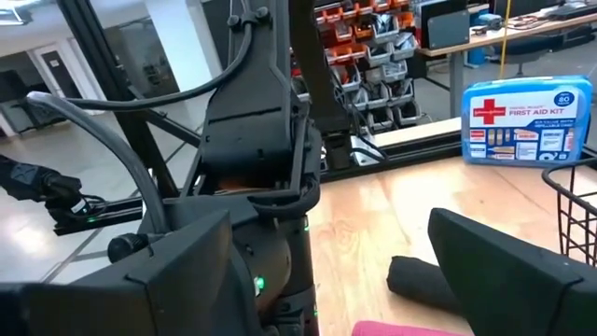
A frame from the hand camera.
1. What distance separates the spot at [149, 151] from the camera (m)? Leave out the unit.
0.56
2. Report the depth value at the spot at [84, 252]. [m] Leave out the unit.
2.02
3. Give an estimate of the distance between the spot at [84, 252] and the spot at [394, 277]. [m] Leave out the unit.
2.33
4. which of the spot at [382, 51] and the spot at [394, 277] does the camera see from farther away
spot at [382, 51]
